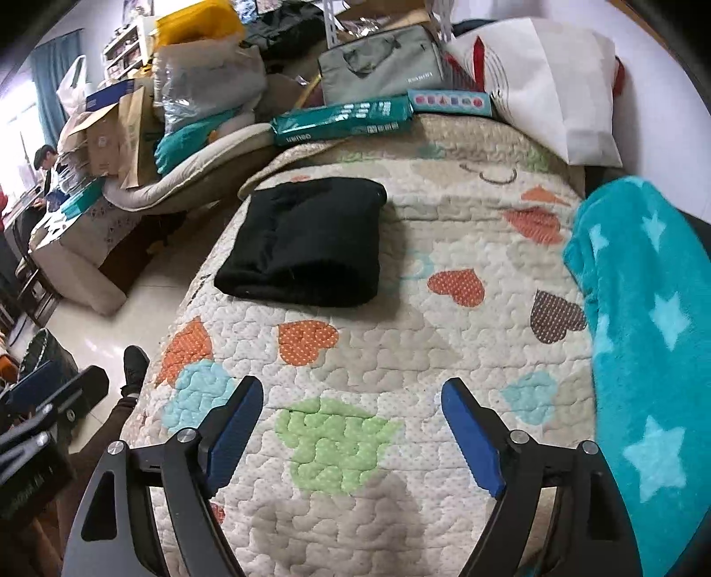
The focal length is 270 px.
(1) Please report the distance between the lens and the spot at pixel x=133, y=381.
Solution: 50.6 cm
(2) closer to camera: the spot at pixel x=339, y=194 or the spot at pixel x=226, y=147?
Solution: the spot at pixel x=339, y=194
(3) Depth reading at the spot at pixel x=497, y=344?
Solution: 23.4 cm
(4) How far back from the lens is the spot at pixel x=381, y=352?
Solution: 24.7 cm
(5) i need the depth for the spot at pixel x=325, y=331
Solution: 26.8 cm
